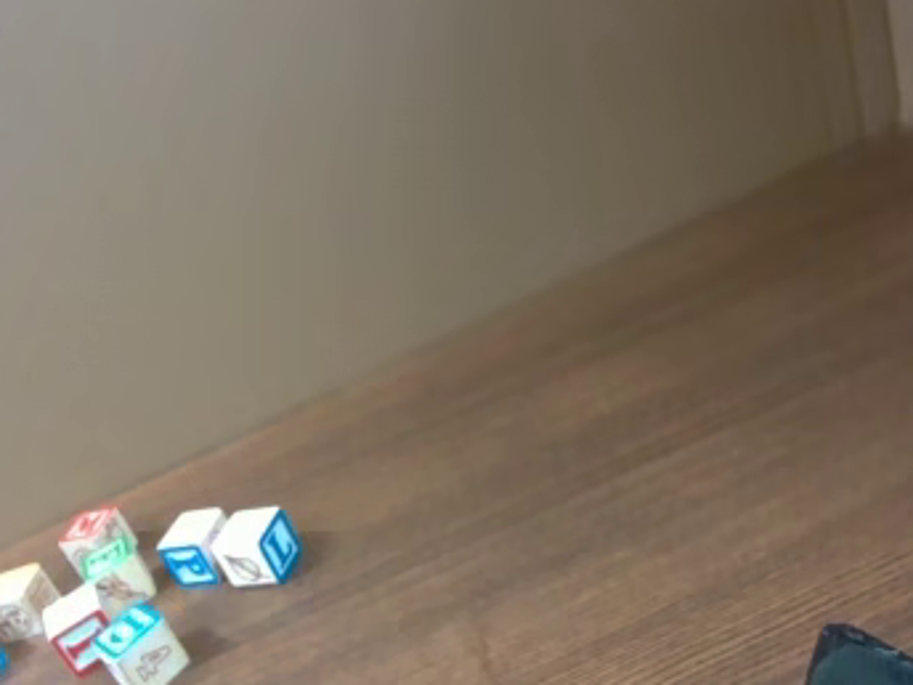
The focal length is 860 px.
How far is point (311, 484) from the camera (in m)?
0.538
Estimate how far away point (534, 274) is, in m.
0.658
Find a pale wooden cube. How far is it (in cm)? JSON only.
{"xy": [258, 548], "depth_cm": 45.0}
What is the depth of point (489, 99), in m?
0.609
